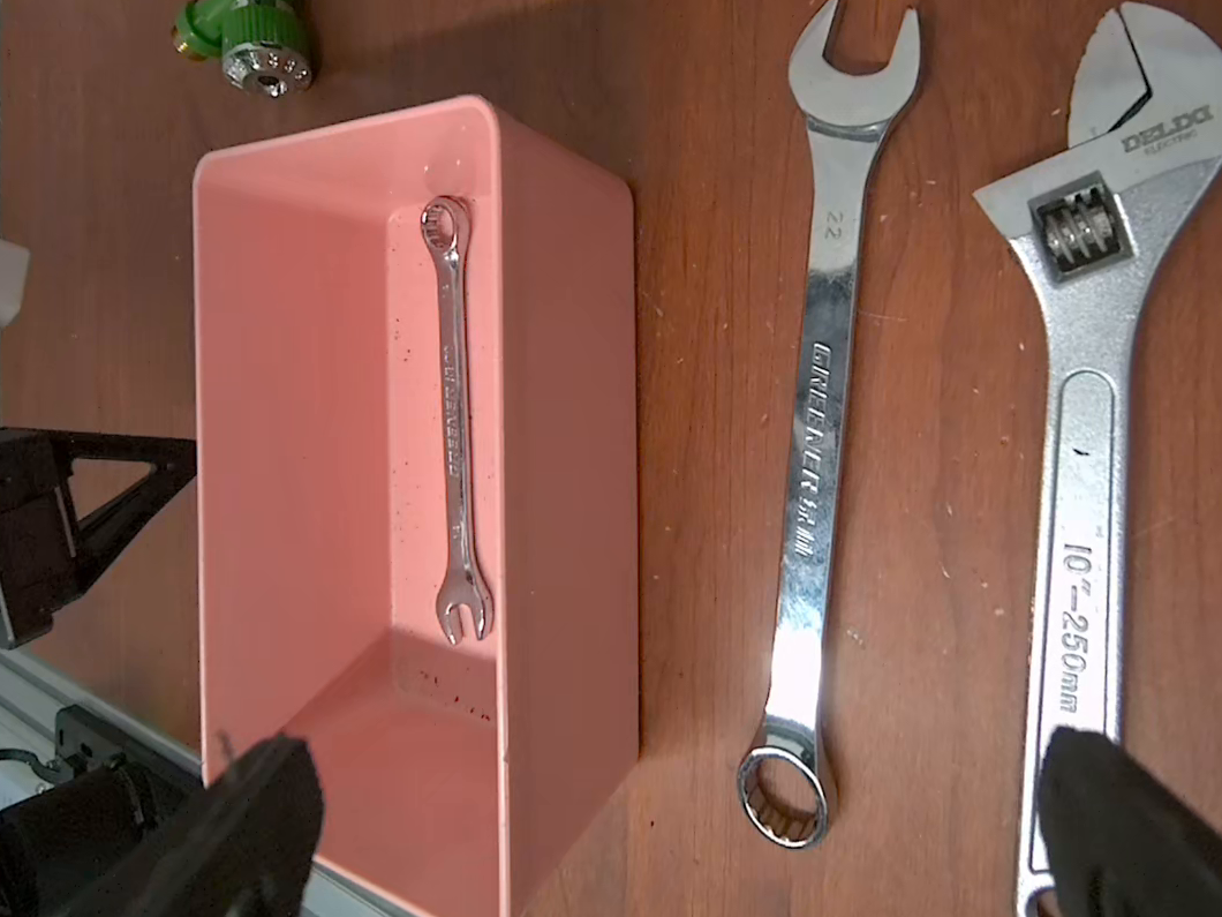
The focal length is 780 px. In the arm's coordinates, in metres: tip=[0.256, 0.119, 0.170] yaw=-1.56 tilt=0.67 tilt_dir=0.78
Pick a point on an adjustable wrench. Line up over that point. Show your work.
Adjustable wrench: pixel (1083, 427)
Going straight down, the gripper lands at: (955, 525)
Error right in the picture ≈ 0.034 m
Error up in the picture ≈ 0.030 m
Picture right, in the arm's axes = (cos(yaw), sin(yaw)) = (cos(-1.56), sin(-1.56)) = (0.011, -1.000)
Picture up, in the arm's axes = (-sin(yaw), cos(yaw)) = (1.000, 0.011)
Move = error right × picture right + error up × picture up = 0.034 × (0.011, -1.000) + 0.030 × (1.000, 0.011) = (0.030, -0.034) m
Goal = tip + move = (0.256, 0.119) + (0.030, -0.034) = (0.286, 0.085) m
Distance to move = √(0.030² + (-0.034)²) = 0.045 m
Lined up to begin with (within 0.02 m)? 0.045 ≥ 0.02, so no
